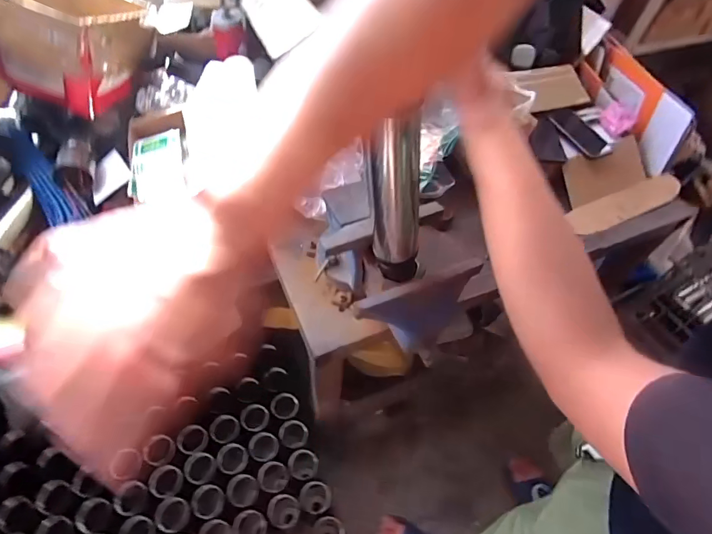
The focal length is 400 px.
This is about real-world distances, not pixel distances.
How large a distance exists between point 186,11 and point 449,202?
35.16 inches

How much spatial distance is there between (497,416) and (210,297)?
4.324 feet

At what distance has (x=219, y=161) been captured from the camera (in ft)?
3.046

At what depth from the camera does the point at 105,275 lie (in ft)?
0.686

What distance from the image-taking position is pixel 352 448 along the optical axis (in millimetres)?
1260

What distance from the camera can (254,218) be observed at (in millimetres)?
217

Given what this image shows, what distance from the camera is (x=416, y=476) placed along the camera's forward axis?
1243 millimetres

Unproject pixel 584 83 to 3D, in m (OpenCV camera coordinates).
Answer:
(0.623, -0.500, 1.103)

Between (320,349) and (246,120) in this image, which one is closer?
(320,349)

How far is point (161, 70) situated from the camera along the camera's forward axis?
39.47 inches

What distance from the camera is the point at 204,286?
204 millimetres

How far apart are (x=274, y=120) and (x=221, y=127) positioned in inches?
5.22

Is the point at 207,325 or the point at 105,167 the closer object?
the point at 207,325

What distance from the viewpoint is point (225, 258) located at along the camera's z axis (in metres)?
0.211

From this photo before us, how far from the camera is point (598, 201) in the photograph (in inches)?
37.94

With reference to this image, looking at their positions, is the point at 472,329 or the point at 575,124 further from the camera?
the point at 472,329

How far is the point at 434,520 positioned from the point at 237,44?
1.455m

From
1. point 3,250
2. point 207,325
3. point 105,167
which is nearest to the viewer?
point 207,325

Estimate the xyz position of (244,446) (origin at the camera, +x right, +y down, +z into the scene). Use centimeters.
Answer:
(-28.0, 44.9, 101.2)

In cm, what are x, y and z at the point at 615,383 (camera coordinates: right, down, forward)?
(16.5, 7.4, 25.7)

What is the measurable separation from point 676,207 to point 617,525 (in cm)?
85.5

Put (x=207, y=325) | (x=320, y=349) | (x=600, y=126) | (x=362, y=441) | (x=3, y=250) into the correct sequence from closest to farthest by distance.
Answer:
(x=207, y=325)
(x=320, y=349)
(x=3, y=250)
(x=600, y=126)
(x=362, y=441)

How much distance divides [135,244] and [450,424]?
1292 mm
